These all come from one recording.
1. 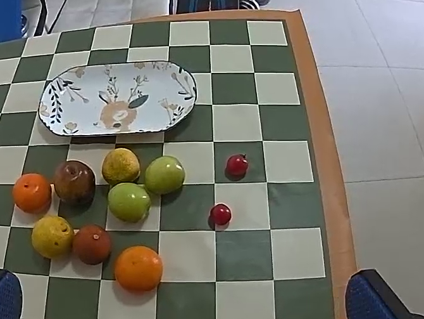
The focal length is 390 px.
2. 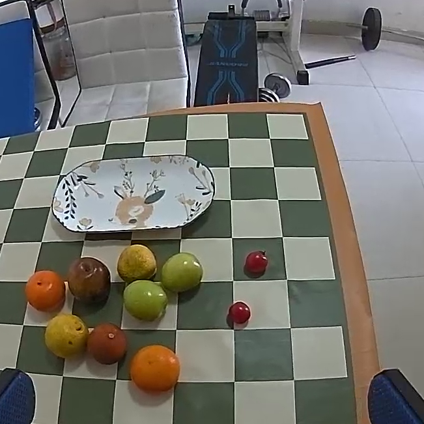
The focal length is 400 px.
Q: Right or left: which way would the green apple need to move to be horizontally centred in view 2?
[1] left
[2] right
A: [2]
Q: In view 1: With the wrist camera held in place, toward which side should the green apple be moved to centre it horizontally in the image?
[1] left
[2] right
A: [2]
